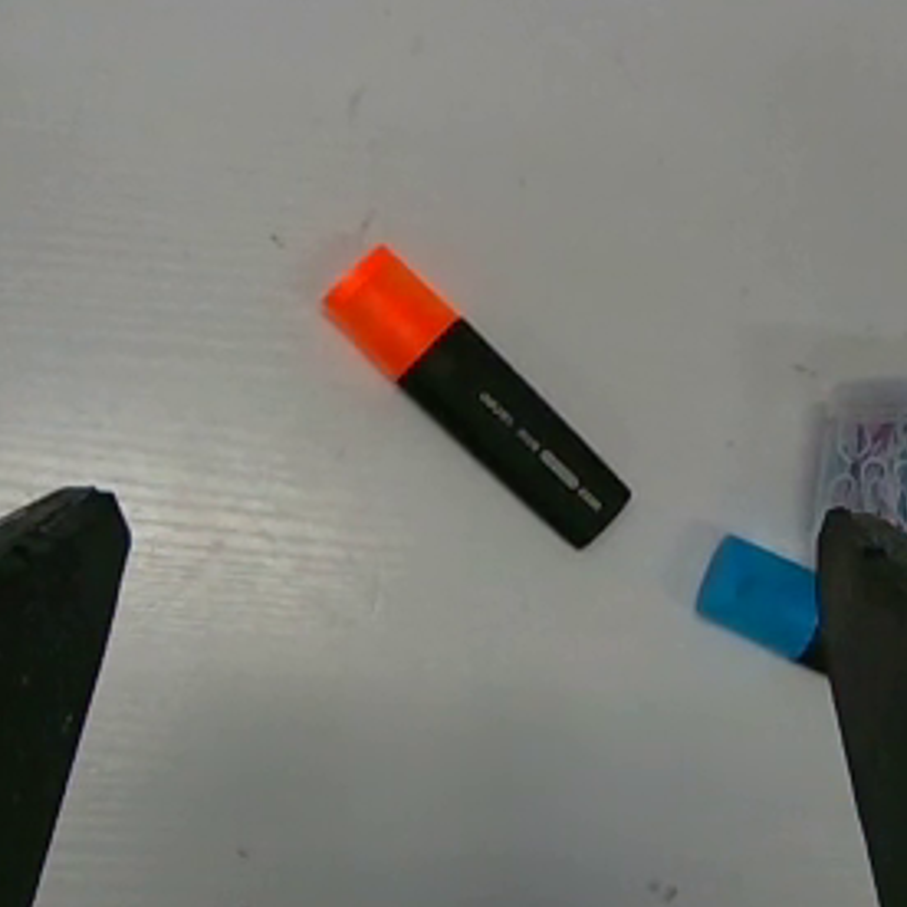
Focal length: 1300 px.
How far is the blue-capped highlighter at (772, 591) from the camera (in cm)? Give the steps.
Physical size ≈ 2.5 cm
Edge pixels: (751, 641), (786, 559)
Size in pixels = √((786 - 751)² + (641 - 559)²) = 89 px
Distance from the camera = focal length × physical size / size in pixels = 1300 × 2.5 / 89 = 36.5 cm
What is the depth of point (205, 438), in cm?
36.6
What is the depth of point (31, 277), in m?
0.366
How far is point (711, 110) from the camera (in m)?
0.412
